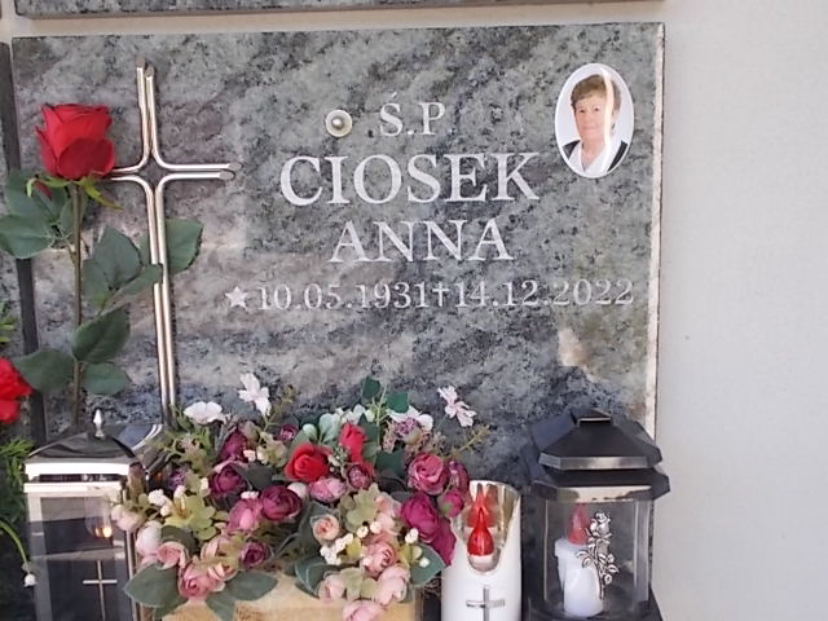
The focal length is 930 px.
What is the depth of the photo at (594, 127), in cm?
82.7
